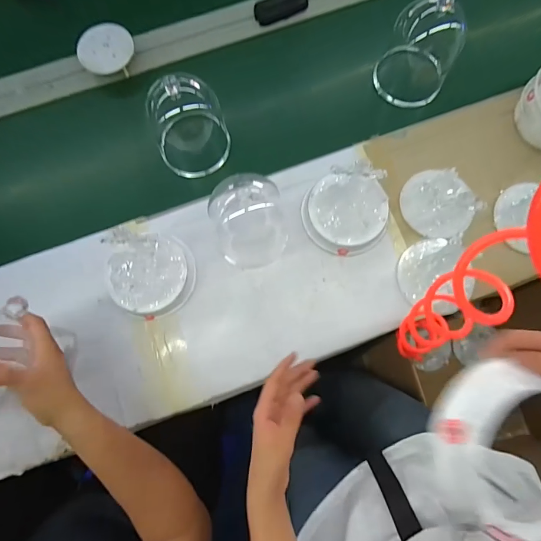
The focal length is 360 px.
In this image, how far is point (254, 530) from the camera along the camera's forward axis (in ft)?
1.19

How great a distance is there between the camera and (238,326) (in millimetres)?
625

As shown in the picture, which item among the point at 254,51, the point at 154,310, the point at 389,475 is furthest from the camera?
the point at 254,51

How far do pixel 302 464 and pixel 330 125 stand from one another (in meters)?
0.65

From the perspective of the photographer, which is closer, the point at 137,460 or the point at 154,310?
the point at 137,460

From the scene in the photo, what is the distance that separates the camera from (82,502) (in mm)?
658

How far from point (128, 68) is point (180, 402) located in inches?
24.70

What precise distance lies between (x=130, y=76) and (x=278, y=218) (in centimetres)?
41.0

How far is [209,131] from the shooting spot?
2.075 ft

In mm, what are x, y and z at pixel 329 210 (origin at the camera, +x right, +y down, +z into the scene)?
(99, -102, 601)

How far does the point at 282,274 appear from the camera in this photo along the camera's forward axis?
637mm

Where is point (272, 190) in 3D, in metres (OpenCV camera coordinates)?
(0.003, -0.120, 0.539)

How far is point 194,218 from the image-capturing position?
62.5cm

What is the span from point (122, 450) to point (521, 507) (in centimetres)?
48.1

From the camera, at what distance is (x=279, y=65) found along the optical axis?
2.190ft

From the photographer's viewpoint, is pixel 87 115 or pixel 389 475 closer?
pixel 389 475

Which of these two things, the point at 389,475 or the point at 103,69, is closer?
the point at 389,475

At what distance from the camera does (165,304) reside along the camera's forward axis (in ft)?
1.94

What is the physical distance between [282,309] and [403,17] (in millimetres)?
551

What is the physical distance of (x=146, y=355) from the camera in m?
0.60

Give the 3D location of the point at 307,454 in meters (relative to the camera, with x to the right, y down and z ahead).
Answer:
(0.068, 0.339, 0.659)

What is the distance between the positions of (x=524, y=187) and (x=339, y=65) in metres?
0.41

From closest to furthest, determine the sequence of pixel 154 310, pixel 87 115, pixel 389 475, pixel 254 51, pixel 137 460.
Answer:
pixel 389 475, pixel 137 460, pixel 154 310, pixel 254 51, pixel 87 115
